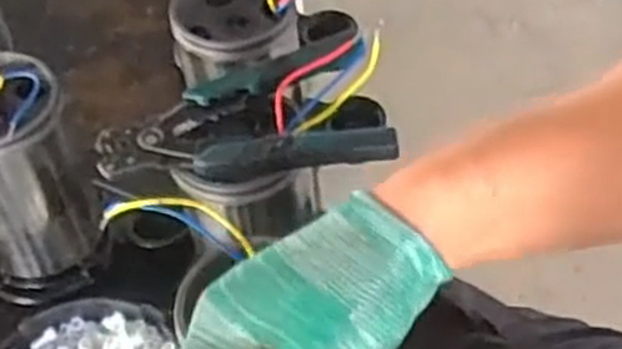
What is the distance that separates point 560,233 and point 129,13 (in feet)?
2.125

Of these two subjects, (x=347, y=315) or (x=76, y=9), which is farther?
(x=76, y=9)

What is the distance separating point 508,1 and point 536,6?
6.8cm

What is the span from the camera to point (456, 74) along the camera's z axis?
1.903m

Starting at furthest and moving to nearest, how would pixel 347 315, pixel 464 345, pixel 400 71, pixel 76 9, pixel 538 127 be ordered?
pixel 400 71 → pixel 76 9 → pixel 464 345 → pixel 538 127 → pixel 347 315

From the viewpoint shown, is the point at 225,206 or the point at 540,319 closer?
the point at 225,206

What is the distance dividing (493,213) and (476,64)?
1.613m

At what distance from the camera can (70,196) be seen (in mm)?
659

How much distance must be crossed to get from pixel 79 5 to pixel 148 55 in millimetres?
103

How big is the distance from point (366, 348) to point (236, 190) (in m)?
0.213

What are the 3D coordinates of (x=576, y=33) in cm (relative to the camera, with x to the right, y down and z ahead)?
(63.3, -33.9, 203.0)

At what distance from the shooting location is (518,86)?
1899 mm

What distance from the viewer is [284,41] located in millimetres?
636

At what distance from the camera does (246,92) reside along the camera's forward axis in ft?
1.879

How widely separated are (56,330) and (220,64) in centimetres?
22.9

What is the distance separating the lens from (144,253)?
68.2 cm

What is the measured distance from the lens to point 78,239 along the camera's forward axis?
2.196 feet

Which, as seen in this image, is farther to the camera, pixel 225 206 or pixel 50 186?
pixel 50 186

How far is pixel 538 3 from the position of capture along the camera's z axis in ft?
6.869

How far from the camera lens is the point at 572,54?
197.7cm

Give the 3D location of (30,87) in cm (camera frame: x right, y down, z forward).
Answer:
(-18.9, -5.8, 60.8)

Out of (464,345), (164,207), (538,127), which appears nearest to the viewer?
(538,127)

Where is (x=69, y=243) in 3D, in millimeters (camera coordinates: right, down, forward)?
(-181, 52, 670)
